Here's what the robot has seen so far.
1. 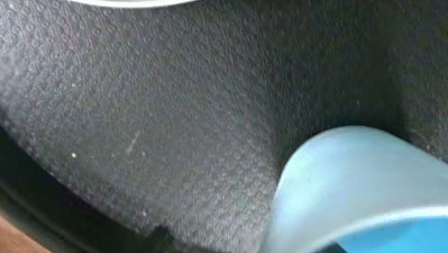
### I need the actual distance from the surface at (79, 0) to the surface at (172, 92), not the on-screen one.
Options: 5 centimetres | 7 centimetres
5 centimetres

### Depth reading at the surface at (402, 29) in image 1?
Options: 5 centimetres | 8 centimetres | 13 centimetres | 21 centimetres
13 centimetres

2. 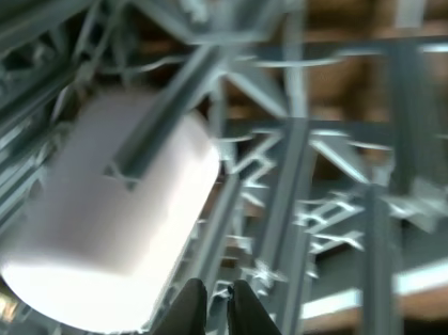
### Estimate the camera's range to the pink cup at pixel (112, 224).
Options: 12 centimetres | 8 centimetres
12 centimetres

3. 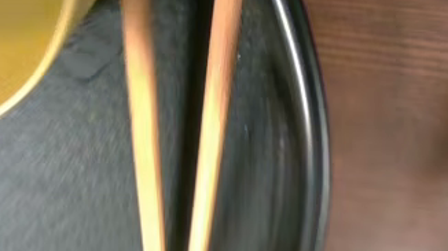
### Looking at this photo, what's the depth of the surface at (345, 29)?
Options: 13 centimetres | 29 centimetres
13 centimetres

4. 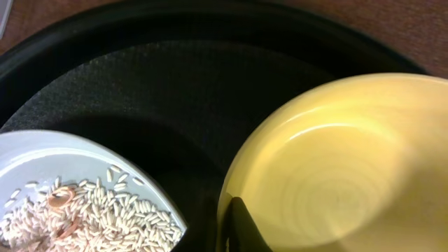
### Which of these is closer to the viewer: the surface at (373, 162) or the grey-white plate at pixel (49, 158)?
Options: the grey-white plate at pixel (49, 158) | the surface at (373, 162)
the surface at (373, 162)

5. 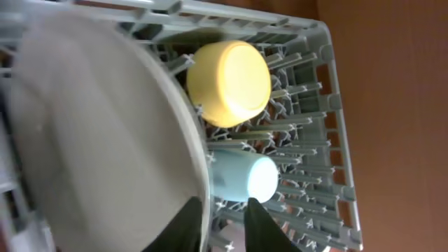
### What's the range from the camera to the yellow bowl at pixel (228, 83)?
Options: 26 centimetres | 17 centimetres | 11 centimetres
26 centimetres

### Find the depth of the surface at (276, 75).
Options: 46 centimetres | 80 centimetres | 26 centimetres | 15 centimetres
46 centimetres

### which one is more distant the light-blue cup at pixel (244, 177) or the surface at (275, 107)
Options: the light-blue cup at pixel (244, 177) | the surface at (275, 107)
the surface at (275, 107)

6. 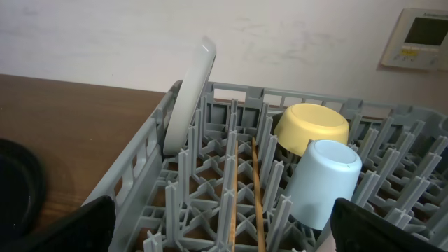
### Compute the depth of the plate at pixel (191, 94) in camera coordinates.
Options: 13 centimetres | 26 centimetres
26 centimetres

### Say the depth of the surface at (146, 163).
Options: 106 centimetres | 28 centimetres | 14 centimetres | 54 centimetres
28 centimetres

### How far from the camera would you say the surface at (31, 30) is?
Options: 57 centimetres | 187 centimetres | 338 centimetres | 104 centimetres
57 centimetres

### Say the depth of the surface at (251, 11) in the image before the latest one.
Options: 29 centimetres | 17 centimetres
29 centimetres

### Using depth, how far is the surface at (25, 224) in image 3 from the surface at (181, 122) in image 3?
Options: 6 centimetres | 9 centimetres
9 centimetres

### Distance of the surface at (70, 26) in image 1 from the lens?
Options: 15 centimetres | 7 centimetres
15 centimetres

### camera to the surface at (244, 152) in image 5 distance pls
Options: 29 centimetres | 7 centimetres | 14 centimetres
29 centimetres

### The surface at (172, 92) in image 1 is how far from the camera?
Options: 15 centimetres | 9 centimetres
15 centimetres

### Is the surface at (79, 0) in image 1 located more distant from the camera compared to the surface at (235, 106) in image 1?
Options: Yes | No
No

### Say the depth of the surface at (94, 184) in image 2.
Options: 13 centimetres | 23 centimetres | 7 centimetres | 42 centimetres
13 centimetres

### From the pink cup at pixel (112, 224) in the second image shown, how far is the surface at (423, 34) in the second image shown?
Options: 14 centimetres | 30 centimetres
14 centimetres

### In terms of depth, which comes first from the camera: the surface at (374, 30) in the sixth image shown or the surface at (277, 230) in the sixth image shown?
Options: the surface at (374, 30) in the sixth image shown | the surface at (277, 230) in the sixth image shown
the surface at (277, 230) in the sixth image shown

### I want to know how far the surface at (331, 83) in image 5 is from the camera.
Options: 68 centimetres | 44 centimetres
44 centimetres

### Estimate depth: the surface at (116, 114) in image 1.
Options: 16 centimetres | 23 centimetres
16 centimetres

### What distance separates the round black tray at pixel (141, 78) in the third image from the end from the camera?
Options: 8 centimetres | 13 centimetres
13 centimetres

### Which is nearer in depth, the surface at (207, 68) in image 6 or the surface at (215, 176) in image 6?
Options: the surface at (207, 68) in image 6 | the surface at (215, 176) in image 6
the surface at (207, 68) in image 6

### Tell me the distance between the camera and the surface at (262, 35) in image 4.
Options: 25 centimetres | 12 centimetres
12 centimetres

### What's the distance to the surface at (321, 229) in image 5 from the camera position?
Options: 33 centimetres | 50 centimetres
50 centimetres

